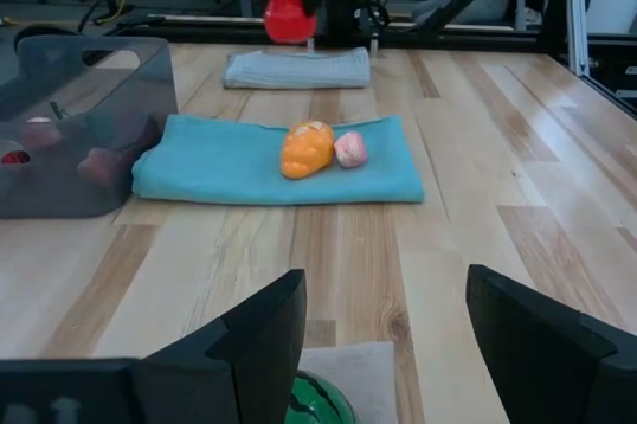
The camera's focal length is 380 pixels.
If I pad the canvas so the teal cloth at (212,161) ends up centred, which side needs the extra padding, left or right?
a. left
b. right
a
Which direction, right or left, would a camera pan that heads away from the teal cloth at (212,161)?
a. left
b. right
b
